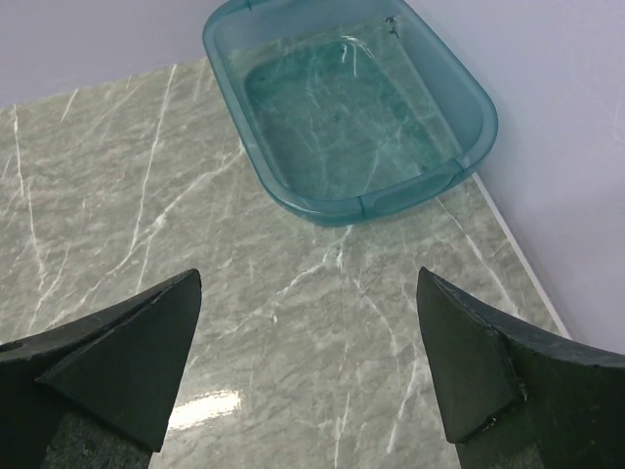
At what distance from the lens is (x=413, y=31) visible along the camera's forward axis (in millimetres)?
470

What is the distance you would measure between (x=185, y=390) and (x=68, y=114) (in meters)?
0.43

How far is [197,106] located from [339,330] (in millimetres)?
365

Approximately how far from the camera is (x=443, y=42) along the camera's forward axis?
44.2 centimetres

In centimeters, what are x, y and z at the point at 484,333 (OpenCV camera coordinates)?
(3.7, 2.3, 8.7)

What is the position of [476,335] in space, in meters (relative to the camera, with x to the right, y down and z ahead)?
(0.037, 0.025, 0.091)

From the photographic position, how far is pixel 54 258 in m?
0.44

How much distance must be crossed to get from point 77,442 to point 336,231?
14.24 inches

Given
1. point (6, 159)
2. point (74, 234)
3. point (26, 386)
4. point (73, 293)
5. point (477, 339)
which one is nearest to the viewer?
point (26, 386)

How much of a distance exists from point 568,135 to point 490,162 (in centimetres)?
12.3

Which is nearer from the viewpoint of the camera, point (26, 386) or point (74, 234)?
point (26, 386)

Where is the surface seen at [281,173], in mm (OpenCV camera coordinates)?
(-47, -72, 469)

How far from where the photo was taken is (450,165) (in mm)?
358

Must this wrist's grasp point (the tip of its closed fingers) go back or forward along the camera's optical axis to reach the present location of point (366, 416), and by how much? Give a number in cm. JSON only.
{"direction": "forward", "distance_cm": 19.2}

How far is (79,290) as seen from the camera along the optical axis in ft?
1.37

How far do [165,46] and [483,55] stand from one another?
433 mm

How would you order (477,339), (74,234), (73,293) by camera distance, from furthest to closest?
1. (74,234)
2. (73,293)
3. (477,339)

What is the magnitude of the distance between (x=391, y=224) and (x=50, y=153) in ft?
1.51

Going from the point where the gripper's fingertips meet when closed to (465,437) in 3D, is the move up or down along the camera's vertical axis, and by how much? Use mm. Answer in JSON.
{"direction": "down", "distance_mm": 34}

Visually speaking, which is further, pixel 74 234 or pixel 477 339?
pixel 74 234

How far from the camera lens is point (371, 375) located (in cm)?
35.7

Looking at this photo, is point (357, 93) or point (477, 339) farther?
point (357, 93)

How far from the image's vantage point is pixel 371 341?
371mm

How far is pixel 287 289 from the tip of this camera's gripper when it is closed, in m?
0.26

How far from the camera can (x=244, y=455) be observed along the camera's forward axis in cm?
33.3

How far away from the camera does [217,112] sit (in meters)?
0.53

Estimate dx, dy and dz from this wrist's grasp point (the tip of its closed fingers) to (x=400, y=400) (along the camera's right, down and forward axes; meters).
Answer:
(0.078, 0.133, 0.196)
